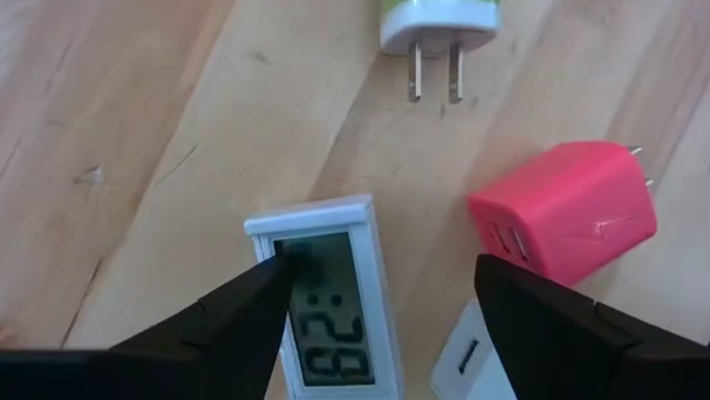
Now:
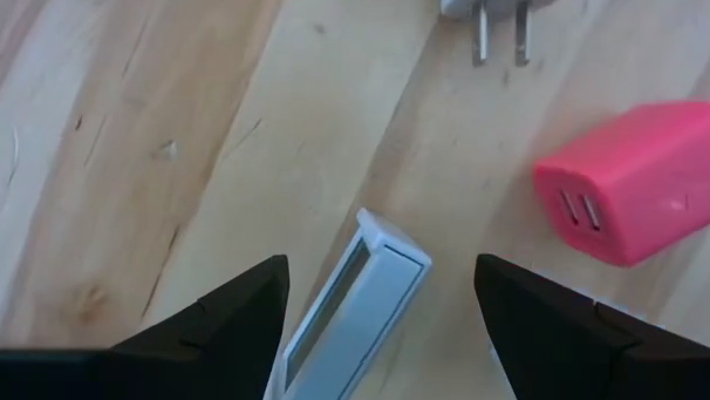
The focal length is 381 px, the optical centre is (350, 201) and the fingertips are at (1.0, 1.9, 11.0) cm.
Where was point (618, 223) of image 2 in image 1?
[542, 254]
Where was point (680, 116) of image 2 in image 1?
[596, 157]
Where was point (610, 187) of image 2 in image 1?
[535, 221]
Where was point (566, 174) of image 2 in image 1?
[496, 207]
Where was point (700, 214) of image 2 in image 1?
[613, 247]
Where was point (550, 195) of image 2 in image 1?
[484, 226]
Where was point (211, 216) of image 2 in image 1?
[139, 247]
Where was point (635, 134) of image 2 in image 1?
[558, 171]
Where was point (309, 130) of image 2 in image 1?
[248, 158]
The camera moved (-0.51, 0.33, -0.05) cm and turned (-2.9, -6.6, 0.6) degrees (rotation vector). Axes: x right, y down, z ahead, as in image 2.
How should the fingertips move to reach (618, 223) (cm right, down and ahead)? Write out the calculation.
In image 1: (542, 254)
Lens distortion: small, but the point shifts too little to triangulate reliably
Estimated depth ≈ 9.5 cm
Right of the camera = (x - centre x) × depth / focal length = (618 - 350) × 9.5 / 381 = 6.7 cm
Down from the camera = (y - centre y) × depth / focal length = (223 - 201) × 9.5 / 381 = 0.5 cm
From the fingertips = (right, down, depth) - fingertips = (6.7, 0.5, 9.5) - (1.0, 1.9, 11.0) = (5.7, -1.4, -1.5) cm
Between the fingers? no
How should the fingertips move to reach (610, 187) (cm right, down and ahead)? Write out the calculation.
In image 1: (535, 221)
Lens distortion: small, but the point shifts too little to triangulate reliably
Estimated depth ≈ 9.4 cm
Right of the camera = (x - centre x) × depth / focal length = (610 - 350) × 9.4 / 381 = 6.4 cm
Down from the camera = (y - centre y) × depth / focal length = (187 - 201) × 9.4 / 381 = -0.3 cm
From the fingertips = (right, down, depth) - fingertips = (6.4, -0.3, 9.4) - (1.0, 1.9, 11.0) = (5.4, -2.2, -1.6) cm
Between the fingers? no
